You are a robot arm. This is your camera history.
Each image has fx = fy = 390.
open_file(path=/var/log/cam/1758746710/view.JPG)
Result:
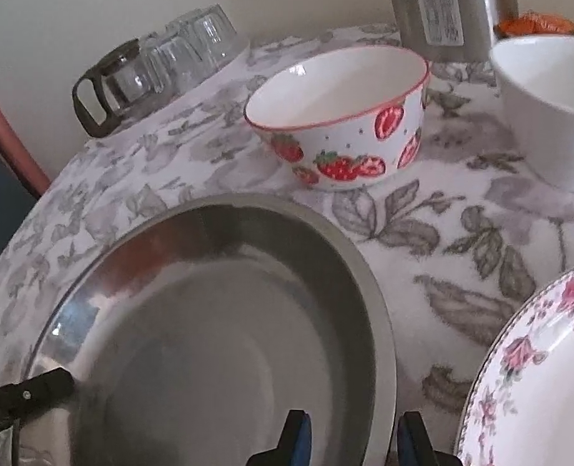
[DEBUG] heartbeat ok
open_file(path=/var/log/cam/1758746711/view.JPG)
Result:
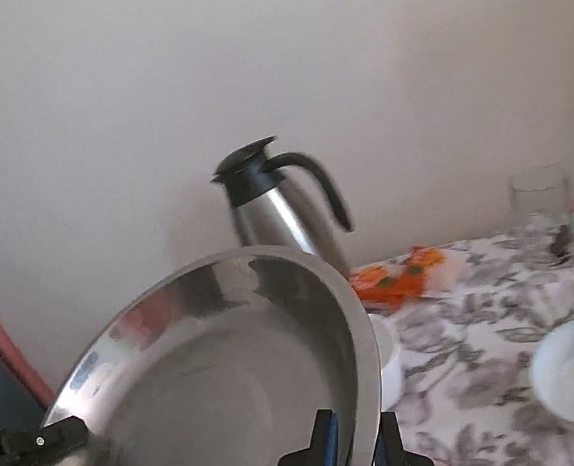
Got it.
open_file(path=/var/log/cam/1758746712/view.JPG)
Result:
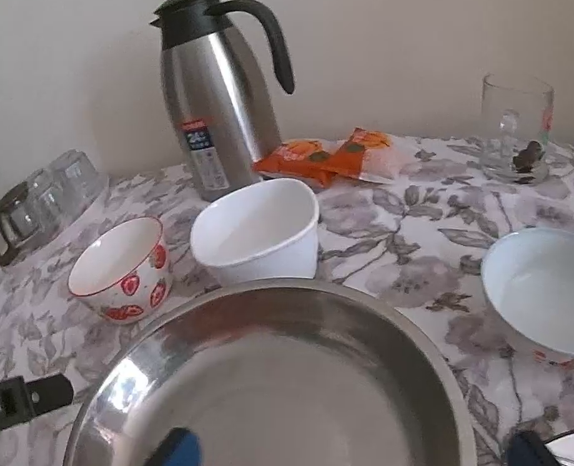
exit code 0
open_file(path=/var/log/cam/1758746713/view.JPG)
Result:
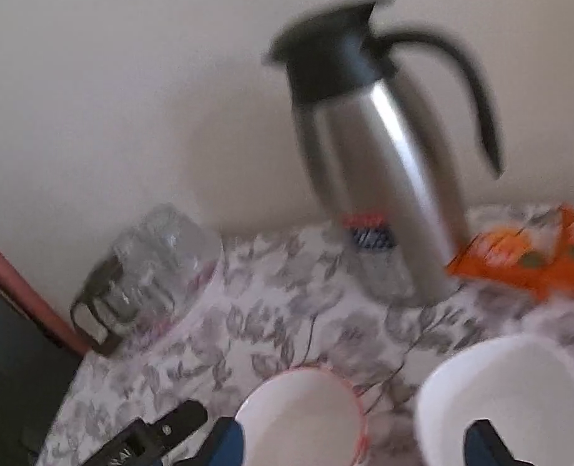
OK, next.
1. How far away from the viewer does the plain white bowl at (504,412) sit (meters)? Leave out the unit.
0.227
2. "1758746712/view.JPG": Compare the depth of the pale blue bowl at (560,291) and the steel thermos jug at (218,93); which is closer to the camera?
pale blue bowl
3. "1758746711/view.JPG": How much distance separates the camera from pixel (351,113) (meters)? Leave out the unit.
0.571
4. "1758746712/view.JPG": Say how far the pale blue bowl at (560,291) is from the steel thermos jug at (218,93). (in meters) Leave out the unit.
0.392
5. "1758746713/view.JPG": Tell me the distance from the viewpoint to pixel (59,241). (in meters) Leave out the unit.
0.925
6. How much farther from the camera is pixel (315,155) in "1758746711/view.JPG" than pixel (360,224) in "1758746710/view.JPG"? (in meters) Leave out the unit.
0.404
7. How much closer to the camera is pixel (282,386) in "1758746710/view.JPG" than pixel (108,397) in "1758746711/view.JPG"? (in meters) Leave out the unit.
0.059
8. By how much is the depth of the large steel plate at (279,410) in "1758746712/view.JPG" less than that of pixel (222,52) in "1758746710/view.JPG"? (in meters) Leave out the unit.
0.295
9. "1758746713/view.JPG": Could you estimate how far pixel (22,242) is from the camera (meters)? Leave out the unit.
1.043
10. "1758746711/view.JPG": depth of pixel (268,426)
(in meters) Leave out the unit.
0.159
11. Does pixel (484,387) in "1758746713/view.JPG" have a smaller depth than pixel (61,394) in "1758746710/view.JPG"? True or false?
false
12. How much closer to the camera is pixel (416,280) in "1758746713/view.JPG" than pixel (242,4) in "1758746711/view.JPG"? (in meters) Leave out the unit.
0.210
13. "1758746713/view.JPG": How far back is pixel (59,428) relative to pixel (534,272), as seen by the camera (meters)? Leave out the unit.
0.228
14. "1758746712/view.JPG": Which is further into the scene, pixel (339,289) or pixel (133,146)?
pixel (133,146)
